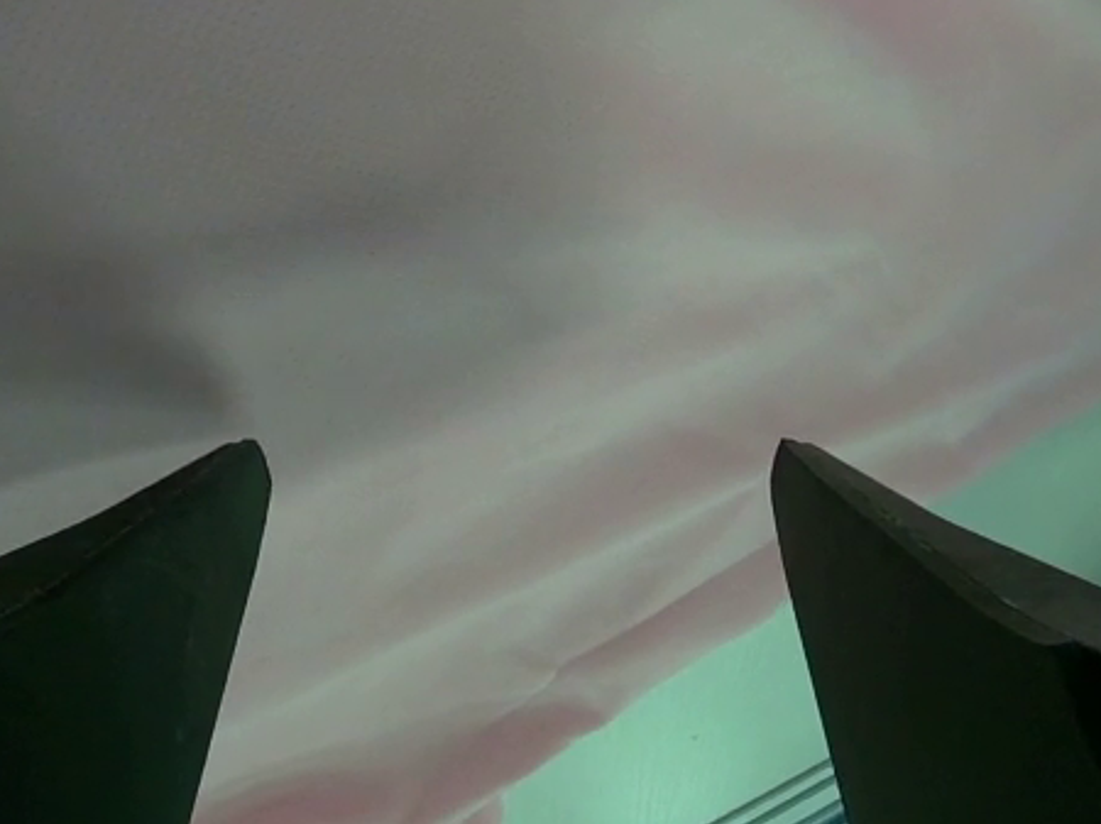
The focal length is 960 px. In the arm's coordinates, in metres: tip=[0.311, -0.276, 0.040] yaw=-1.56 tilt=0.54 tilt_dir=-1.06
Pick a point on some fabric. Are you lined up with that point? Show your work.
Fabric: pixel (512, 133)
Spot straight below the gripper: (440, 356)
Error right in the image ≈ 0.014 m
Error up in the image ≈ 0.040 m
Image right, in the arm's axes = (cos(yaw), sin(yaw)) = (cos(-1.56), sin(-1.56)) = (0.011, -1.000)
Image up, in the arm's axes = (-sin(yaw), cos(yaw)) = (1.000, 0.011)
Move = error right * image right + error up * image up = 0.014 * (0.011, -1.000) + 0.040 * (1.000, 0.011) = (0.040, -0.014) m
Target = tip + move = (0.311, -0.276) + (0.040, -0.014) = (0.351, -0.290) m
Length of the move = sqrt(0.040^2 + (-0.014)^2) = 0.042 m
Lined up (within 0.02 m)? 0.042 >= 0.02, so no
